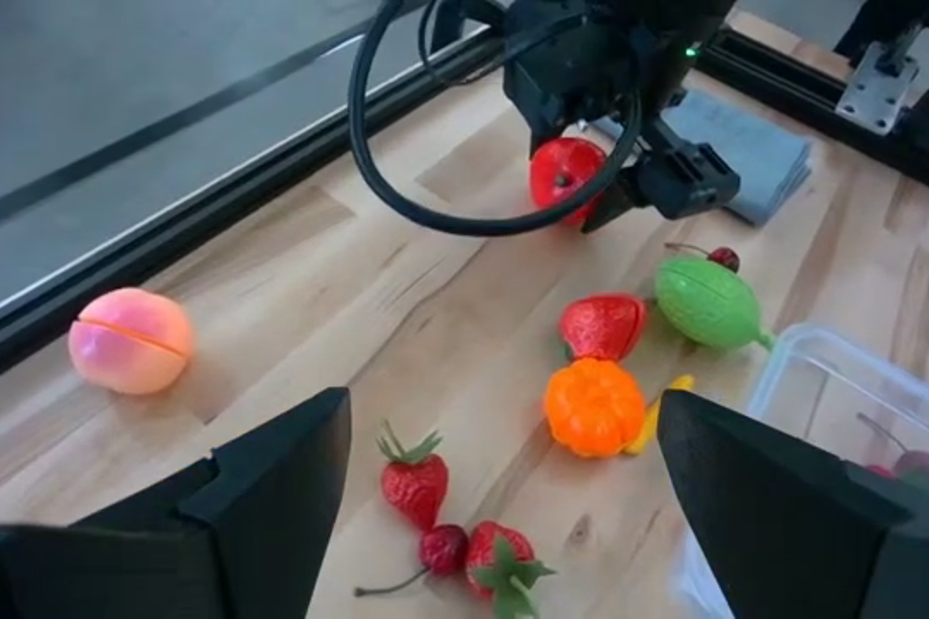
Scanning the photo from top to bottom, do you reach the pink ball-shaped fruit at (129, 341) before the red strawberry at (415, 471)? -> Yes.
If a caption for this image read 'the pink ball-shaped fruit at (129, 341) is on the left, the red strawberry at (415, 471) is on the right', would the caption contain an error? -> No.
Suppose a calibration error shifted a marker from the pink ball-shaped fruit at (129, 341) to the red strawberry at (415, 471). In which direction is the shift, left or right? -> Right.
